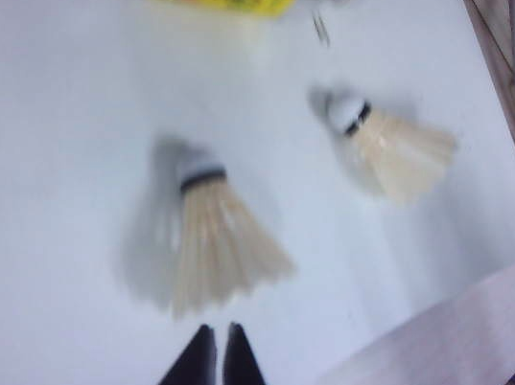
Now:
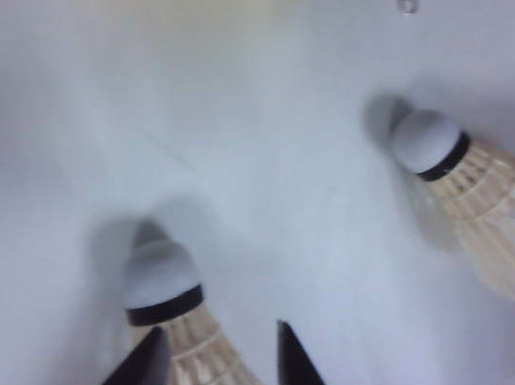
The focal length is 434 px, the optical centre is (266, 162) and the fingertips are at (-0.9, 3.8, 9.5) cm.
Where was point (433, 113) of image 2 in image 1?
[347, 93]
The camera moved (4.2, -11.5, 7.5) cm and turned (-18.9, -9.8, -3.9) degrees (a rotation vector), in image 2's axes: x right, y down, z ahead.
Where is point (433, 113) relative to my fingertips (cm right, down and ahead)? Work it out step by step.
In image 1: (347, 93)
Lens distortion: small
Corrected for the turn = (347, 93) rotated by (18.9, 9.8, 3.9) degrees = (454, -67)
Shift in y = -67 - 113 = -180 px
Pixels from centre = -67 - 162 = -229 px
Depth = (focal length * move down - pixels from centre * move ahead) / shift = (434 * (-11.5) - (-229) * 7.5) / (-180) = (-4991 - (-1717.5)) / (-180) = -3273.5 / (-180) = 18.2 cm
Right of the camera = (x - centre x) * depth / focal length = (433 - 266) * 18.2 / 434 = 7.0 cm
Down from the camera = (y - centre y) * depth / focal length = (113 - 162) * 18.2 / 434 = -2.1 cm
Offset = (right, down, depth) - fingertips = (7.0, -2.1, 18.2) - (-0.9, 3.8, 9.5) = (7.9, -5.9, 8.7) cm
Between the fingers? no
